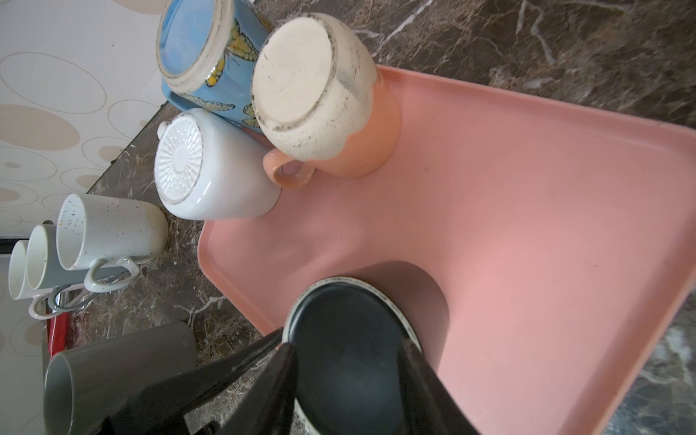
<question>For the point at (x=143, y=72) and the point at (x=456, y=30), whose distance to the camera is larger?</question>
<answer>The point at (x=143, y=72)</answer>
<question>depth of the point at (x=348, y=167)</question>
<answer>About 0.195 m</answer>
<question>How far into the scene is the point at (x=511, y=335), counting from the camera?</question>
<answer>About 0.168 m</answer>
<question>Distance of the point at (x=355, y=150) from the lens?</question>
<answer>About 0.174 m</answer>
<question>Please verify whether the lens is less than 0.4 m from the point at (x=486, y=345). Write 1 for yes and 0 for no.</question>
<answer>1</answer>
